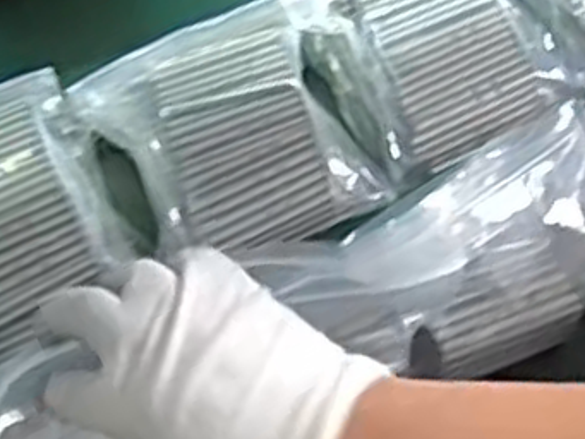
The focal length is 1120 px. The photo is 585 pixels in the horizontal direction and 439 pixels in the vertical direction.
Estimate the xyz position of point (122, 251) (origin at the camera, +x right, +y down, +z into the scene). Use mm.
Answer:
(-93, 17, 631)

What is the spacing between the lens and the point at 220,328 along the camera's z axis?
42.3 centimetres

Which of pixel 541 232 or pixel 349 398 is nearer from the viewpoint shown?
pixel 349 398

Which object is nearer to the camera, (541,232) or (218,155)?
(541,232)

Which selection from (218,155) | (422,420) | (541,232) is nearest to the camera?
(422,420)

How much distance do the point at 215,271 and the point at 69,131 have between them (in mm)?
287

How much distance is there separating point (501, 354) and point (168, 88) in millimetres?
242

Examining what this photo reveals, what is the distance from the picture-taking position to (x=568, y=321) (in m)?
0.58

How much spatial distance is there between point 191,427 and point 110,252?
23.2 cm

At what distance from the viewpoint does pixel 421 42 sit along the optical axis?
66.1 cm

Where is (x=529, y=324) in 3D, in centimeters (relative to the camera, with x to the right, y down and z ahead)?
(12.3, 5.5, 58.2)

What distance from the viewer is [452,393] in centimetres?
38.8

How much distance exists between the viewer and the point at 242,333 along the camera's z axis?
424mm

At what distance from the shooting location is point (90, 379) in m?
0.44

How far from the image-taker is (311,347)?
1.384 ft

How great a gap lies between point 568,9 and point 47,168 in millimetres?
317

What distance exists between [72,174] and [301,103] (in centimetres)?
13.3

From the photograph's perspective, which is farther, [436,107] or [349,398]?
[436,107]

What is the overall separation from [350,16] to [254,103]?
3.58 inches

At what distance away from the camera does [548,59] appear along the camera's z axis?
675 mm

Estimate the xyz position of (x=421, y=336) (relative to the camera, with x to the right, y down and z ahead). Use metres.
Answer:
(0.065, 0.059, 0.569)

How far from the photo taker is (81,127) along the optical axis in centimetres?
69.2

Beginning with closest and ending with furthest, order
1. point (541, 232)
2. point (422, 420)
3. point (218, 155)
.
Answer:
point (422, 420)
point (541, 232)
point (218, 155)
